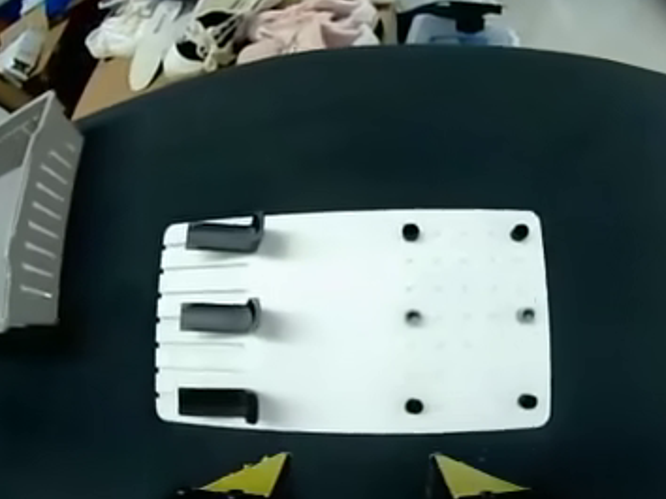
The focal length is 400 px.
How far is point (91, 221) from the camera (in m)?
0.322
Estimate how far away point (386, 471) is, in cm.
26.8
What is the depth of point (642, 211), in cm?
27.3
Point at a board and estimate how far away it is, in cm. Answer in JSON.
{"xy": [392, 319], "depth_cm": 27.4}
